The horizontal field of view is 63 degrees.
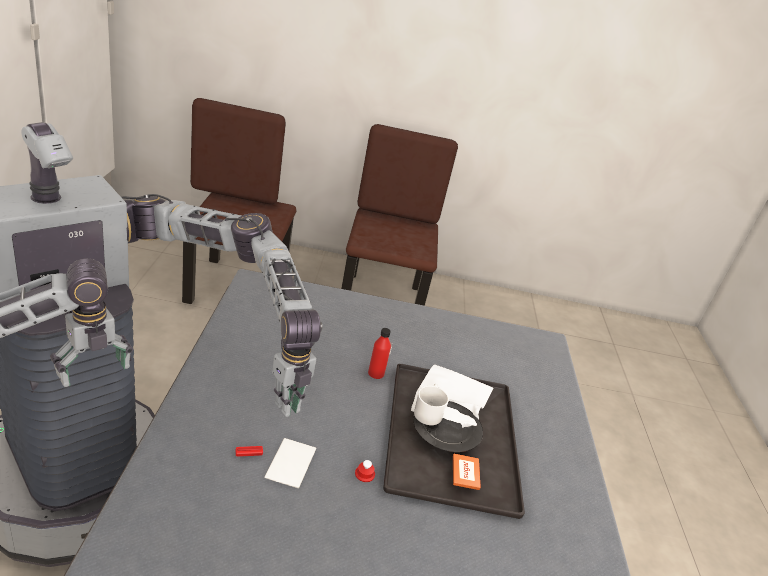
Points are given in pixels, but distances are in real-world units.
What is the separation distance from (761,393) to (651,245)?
102.2cm

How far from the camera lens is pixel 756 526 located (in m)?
2.726

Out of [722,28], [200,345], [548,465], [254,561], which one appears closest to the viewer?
[254,561]

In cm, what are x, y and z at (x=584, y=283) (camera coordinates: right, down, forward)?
(126.9, -2.8, 400.2)

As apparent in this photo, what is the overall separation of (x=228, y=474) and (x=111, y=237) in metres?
0.695

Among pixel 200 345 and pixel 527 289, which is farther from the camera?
pixel 527 289

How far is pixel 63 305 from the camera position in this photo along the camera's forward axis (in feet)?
4.034

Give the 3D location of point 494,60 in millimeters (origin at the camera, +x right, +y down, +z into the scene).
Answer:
(586, -1206, 3350)

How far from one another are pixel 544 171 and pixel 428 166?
0.726m

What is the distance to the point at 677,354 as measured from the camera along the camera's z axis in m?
3.773

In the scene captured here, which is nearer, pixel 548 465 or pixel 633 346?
pixel 548 465

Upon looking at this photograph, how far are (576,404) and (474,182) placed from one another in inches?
77.52

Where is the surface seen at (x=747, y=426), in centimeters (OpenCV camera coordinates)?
(190.2, 72.5, 330.8)

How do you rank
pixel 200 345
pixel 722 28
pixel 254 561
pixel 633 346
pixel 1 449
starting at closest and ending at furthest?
pixel 254 561 < pixel 200 345 < pixel 1 449 < pixel 722 28 < pixel 633 346

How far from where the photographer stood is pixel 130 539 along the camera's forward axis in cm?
135.2

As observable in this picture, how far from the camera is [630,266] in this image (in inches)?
154.02

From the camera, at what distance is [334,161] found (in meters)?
3.719

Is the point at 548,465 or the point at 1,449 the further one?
the point at 1,449

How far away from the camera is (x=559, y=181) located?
366.6 cm

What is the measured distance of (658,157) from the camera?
3.544 m

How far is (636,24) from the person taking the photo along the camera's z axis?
10.504 ft

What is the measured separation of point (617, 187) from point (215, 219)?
268.9cm

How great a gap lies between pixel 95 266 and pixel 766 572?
2726 millimetres
